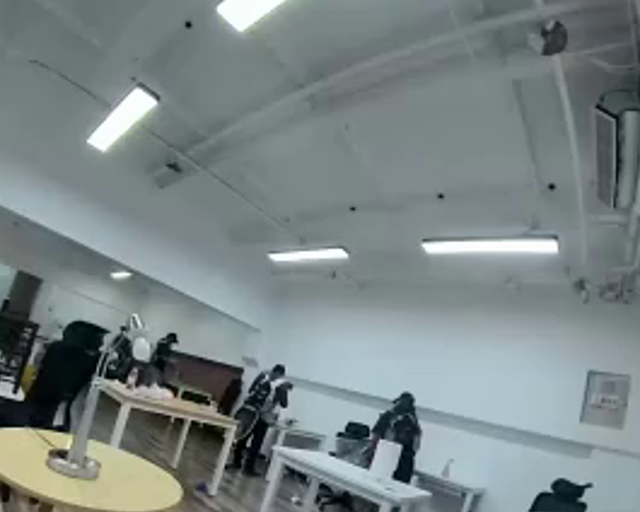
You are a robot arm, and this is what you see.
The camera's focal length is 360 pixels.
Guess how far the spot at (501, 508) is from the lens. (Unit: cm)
Estimated at 320.0 centimeters.

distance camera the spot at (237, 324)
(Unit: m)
The spot at (237, 324) sits about 6.673 meters away.

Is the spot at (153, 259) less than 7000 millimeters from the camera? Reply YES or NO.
YES

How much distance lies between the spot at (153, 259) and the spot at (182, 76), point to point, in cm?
roughly 256.6 centimeters

